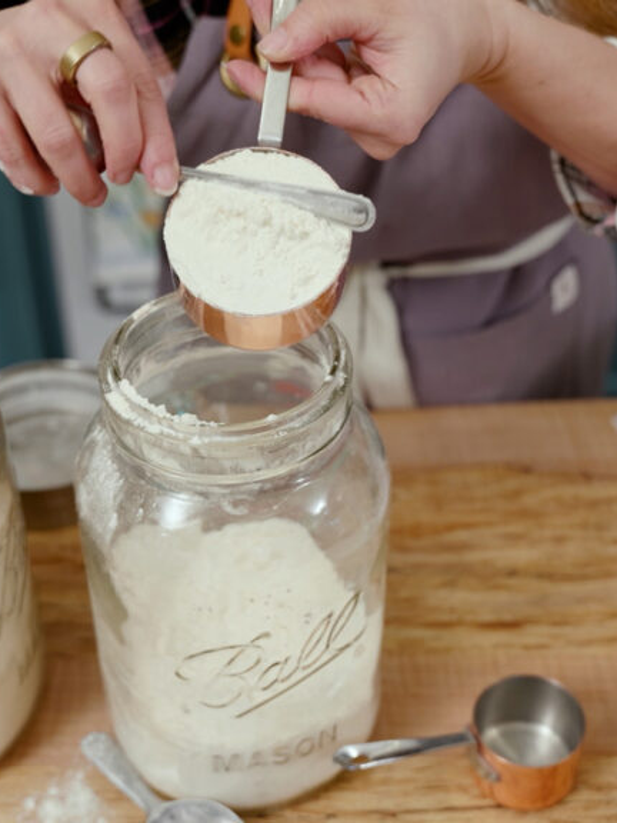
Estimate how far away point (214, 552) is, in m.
0.64
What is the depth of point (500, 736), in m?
0.73
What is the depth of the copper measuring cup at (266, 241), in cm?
57.3
